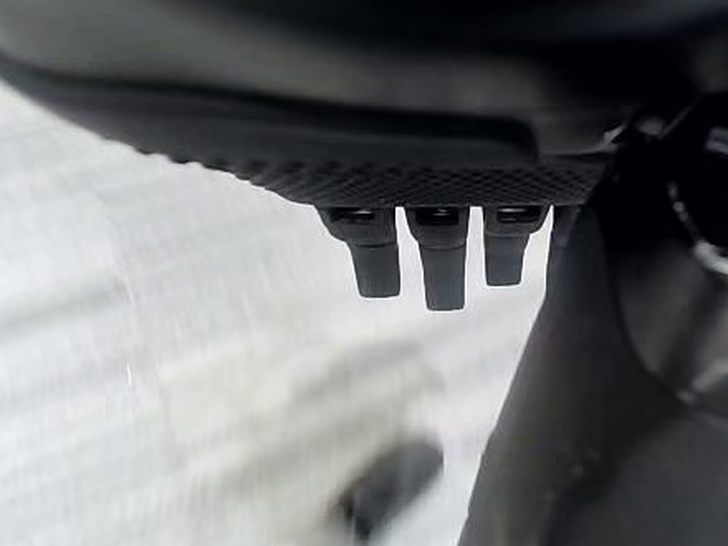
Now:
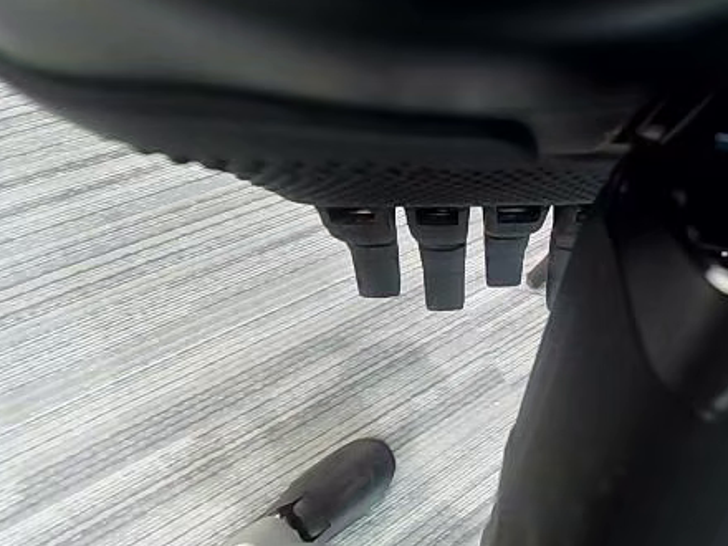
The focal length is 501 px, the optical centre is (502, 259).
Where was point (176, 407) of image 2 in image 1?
[407, 338]
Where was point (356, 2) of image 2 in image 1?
on the gripper
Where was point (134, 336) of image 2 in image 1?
hidden
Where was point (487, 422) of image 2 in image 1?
hidden
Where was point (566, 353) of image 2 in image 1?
on the gripper
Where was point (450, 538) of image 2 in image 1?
hidden
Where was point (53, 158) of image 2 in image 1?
hidden
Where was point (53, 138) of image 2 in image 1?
hidden
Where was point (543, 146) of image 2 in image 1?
on the gripper
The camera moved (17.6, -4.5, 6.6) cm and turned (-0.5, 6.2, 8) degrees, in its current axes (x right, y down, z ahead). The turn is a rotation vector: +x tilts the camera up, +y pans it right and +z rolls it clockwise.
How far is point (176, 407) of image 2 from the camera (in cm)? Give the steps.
Match in image 1: (407, 338)
Lens distortion: small
Corrected for the turn = (407, 338) rotated by (0.5, -6.2, -8) degrees = (362, 352)
Parallax in x = 362 - 176 = 186 px
Pixels from centre = 362 - 502 = -140 px
Depth = (focal length · move right - pixels from centre · move ahead) / parallax = (501 · 17.6 - (-140) · 6.6) / 186 = (8817.6 - (-924)) / 186 = 9741.6 / 186 = 52.4 cm
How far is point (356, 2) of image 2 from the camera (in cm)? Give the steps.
Match in image 1: it moves with the camera, so can't triangulate
Depth by eye ≈ 4.6 cm
